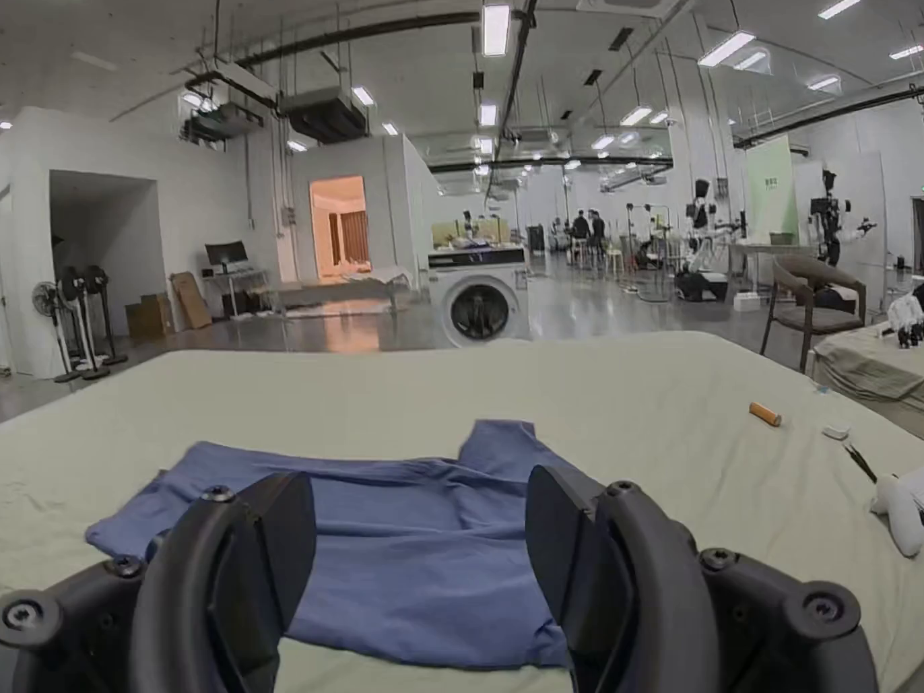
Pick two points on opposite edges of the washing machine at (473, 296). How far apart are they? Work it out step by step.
Actual size ≈ 58.1 cm
Endpoints: (431, 300), (527, 292)
Apparent size = sqrt((527 - 431)^2 + (300 - 292)^2) = 96 px
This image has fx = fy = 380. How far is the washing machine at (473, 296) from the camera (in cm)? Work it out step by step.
Distance = focal length * actual size / apparent size = 380 * 58.1 / 96 = 230.0 cm
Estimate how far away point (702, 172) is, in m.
5.586
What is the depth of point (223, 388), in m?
0.944
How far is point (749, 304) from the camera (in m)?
3.320
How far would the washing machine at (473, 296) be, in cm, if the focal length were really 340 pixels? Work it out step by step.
Distance = focal length * actual size / apparent size = 340 * 58.1 / 96 = 205.8 cm
